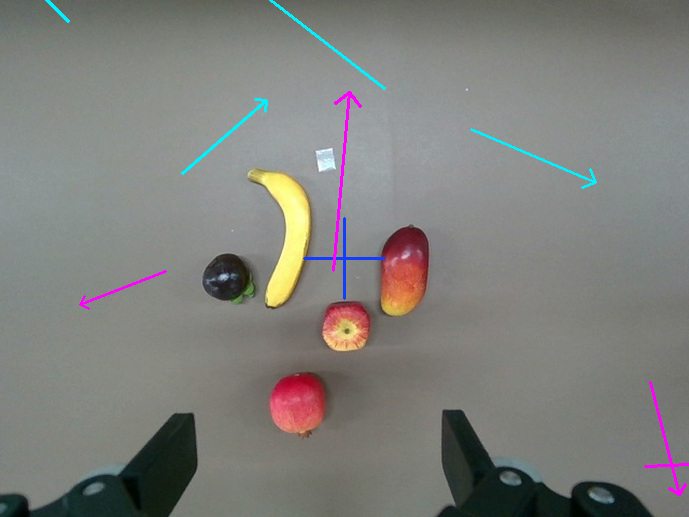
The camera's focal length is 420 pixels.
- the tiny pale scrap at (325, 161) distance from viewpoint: 57.8 cm
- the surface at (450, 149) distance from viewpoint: 57.6 cm
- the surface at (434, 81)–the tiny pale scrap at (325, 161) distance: 18.3 cm
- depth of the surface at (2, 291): 59.2 cm
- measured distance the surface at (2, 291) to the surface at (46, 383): 14.7 cm
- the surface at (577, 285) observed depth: 59.6 cm
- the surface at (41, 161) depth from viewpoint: 57.4 cm
